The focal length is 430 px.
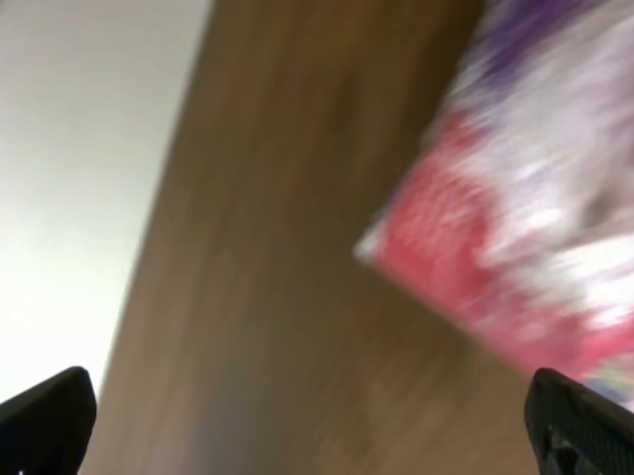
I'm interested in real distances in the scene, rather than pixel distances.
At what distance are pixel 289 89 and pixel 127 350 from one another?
0.304 m

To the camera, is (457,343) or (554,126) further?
(457,343)

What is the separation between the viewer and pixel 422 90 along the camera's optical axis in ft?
0.677

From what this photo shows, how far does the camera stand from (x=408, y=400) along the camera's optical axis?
0.213 meters

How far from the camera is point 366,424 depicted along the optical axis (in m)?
0.230

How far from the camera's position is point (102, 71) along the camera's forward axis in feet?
0.955

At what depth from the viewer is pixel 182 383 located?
350mm

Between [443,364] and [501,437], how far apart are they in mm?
37

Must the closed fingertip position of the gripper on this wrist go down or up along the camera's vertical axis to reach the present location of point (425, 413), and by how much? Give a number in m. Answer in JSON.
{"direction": "down", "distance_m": 0.050}

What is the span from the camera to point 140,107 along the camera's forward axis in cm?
32.3

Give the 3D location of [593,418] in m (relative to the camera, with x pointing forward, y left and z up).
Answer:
(0.075, -0.048, -0.031)

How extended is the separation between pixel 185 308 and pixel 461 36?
0.273 meters

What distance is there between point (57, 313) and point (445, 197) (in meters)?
0.369

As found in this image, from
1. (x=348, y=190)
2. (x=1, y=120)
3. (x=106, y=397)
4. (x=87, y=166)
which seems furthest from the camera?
(x=106, y=397)

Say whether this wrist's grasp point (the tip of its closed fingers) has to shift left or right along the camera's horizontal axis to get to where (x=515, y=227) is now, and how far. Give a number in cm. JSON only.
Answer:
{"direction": "right", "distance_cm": 5.9}

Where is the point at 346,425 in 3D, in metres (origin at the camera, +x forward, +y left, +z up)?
(0.238, -0.016, -0.105)

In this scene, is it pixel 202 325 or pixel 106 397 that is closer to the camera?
pixel 202 325

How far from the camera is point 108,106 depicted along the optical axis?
30.7 cm

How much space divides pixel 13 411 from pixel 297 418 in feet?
0.700

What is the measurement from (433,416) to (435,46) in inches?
6.85

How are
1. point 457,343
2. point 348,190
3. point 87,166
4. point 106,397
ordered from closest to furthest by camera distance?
1. point 457,343
2. point 348,190
3. point 87,166
4. point 106,397

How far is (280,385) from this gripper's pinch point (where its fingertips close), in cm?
19.0

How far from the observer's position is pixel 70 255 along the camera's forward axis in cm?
35.2

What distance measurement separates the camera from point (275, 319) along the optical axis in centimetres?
27.6

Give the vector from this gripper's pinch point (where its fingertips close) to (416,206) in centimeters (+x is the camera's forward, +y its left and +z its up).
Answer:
(5.1, -3.7, 4.5)

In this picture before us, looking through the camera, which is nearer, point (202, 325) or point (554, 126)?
point (554, 126)

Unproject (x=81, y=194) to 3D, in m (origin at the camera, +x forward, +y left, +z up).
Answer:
(0.329, 0.185, 0.034)
